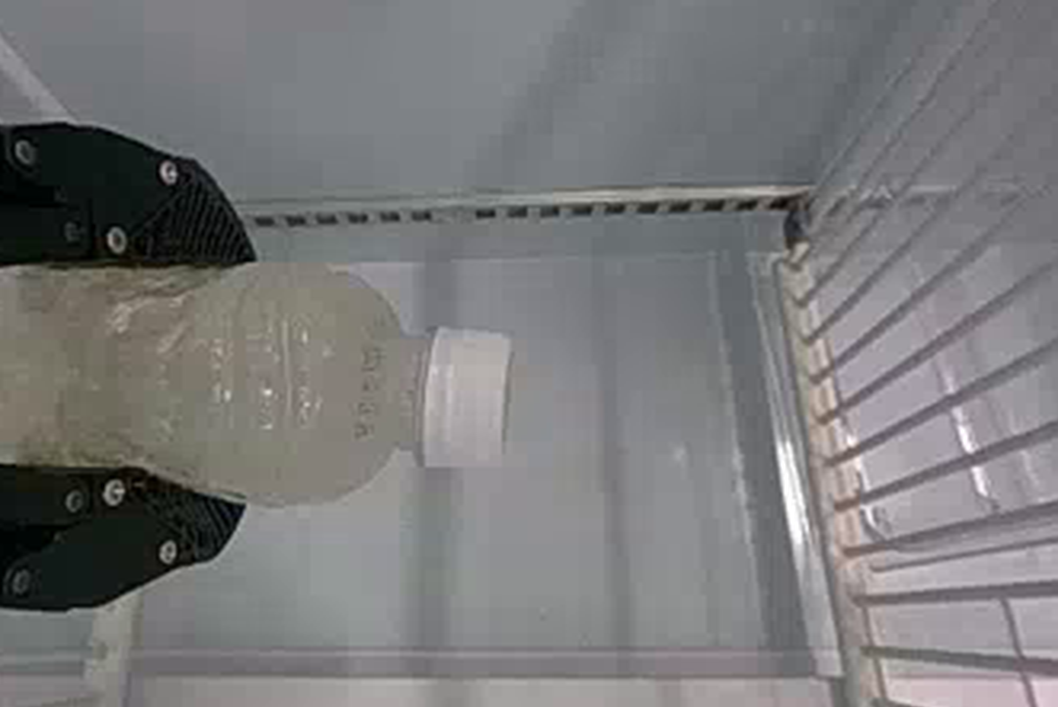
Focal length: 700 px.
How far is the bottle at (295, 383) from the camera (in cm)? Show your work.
True span ~ 9.3 cm
Edges: (20, 383), (506, 383)
Span in pixels = 506 - 20 = 486 px
Depth = focal length * true span / span in pixels = 700 * 9.3 / 486 = 13.4 cm
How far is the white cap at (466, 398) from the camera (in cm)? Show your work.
True span ~ 1.7 cm
Edges: (426, 396), (506, 401)
Span in pixels = sqrt((506 - 426)**2 + (401 - 396)**2) = 80 px
Depth = focal length * true span / span in pixels = 700 * 1.7 / 80 = 14.9 cm
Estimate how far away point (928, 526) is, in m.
0.215
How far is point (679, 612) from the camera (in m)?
0.278
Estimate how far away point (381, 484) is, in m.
0.302
